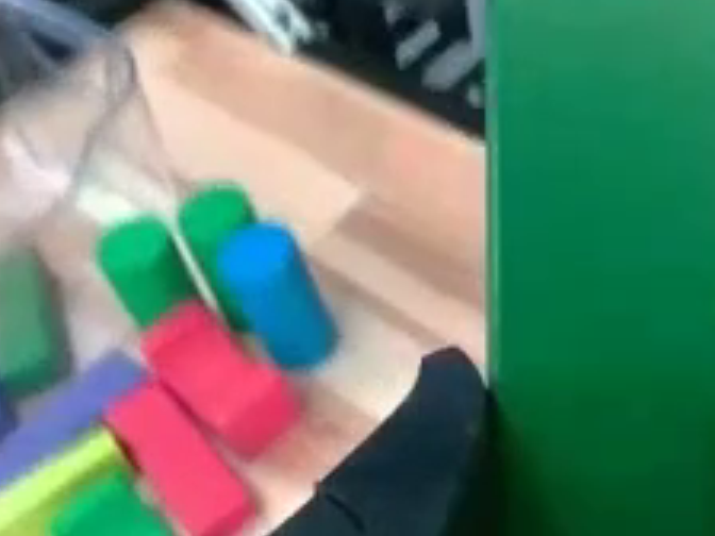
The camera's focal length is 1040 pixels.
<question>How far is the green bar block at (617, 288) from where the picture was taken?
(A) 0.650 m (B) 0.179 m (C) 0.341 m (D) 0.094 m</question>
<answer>D</answer>
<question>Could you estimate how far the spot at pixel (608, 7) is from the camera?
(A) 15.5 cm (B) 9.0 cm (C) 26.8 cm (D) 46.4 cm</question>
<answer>B</answer>
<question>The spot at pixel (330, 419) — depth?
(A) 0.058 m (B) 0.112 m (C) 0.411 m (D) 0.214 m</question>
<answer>C</answer>
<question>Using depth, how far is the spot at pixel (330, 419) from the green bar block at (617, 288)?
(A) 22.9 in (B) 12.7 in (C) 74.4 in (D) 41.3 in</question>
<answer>B</answer>
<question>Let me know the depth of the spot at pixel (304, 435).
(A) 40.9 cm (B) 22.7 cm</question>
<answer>A</answer>
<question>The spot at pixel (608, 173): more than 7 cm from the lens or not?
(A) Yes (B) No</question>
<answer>A</answer>
